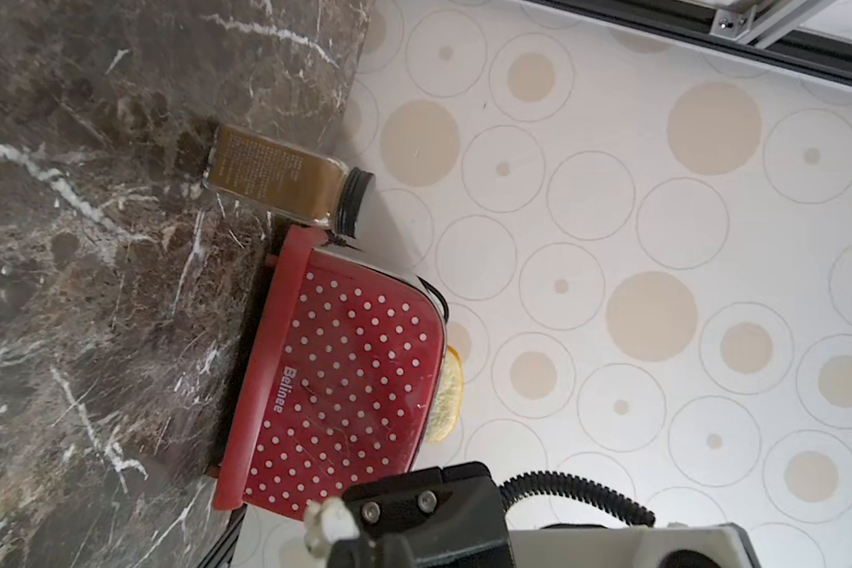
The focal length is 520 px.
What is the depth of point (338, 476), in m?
0.505
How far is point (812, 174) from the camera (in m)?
0.616
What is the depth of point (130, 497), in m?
0.375
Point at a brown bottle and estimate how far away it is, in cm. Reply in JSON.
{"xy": [306, 185], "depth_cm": 32.6}
